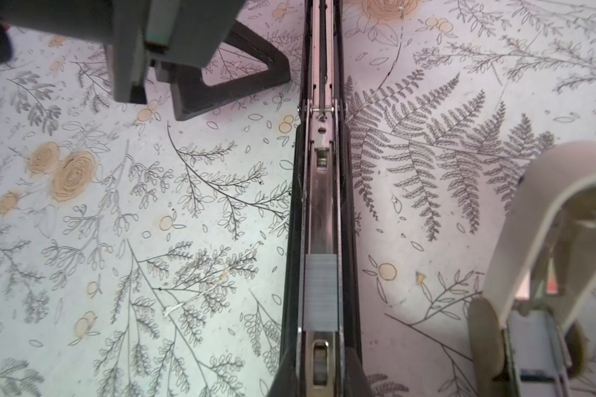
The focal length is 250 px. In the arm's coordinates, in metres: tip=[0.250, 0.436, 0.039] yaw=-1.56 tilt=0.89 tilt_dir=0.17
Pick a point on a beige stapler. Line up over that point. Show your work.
Beige stapler: pixel (585, 196)
Spot straight below the gripper: (317, 364)
Error right in the picture ≈ 0.072 m
Error up in the picture ≈ 0.036 m
Picture right, in the arm's axes = (cos(yaw), sin(yaw)) = (cos(-1.56), sin(-1.56)) = (0.011, -1.000)
Picture up, in the arm's axes = (-sin(yaw), cos(yaw)) = (1.000, 0.011)
Move = error right × picture right + error up × picture up = 0.072 × (0.011, -1.000) + 0.036 × (1.000, 0.011) = (0.037, -0.072) m
Target = tip + move = (0.250, 0.436) + (0.037, -0.072) = (0.287, 0.364) m
Distance to move = √(0.037² + (-0.072)²) = 0.081 m
Lined up before the move (within 0.02 m)? 0.081 ≥ 0.02, so no
